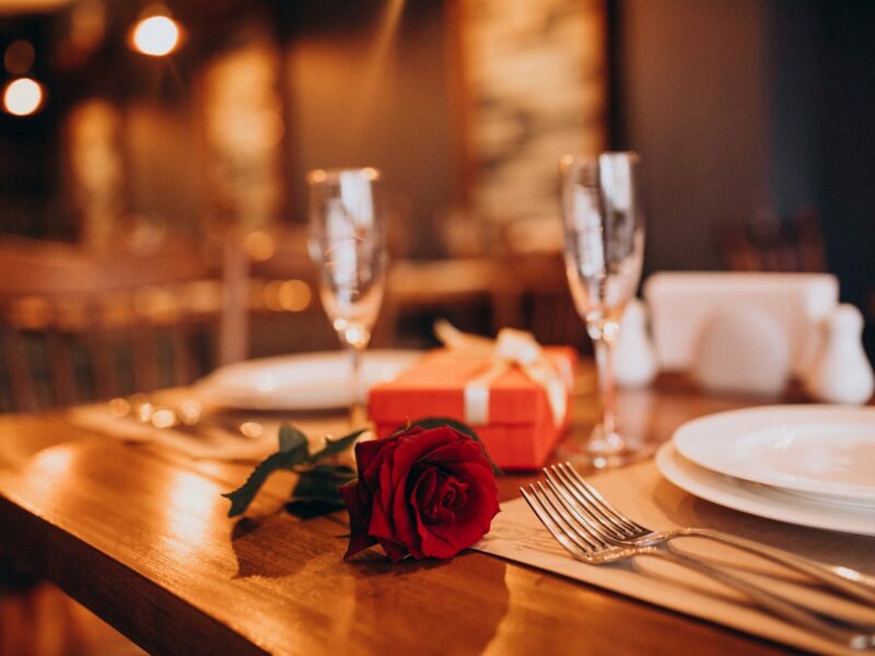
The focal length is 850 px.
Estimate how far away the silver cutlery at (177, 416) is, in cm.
100.9
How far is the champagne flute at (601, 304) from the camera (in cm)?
75.7
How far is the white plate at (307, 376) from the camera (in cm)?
109.7
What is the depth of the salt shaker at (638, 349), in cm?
112.4
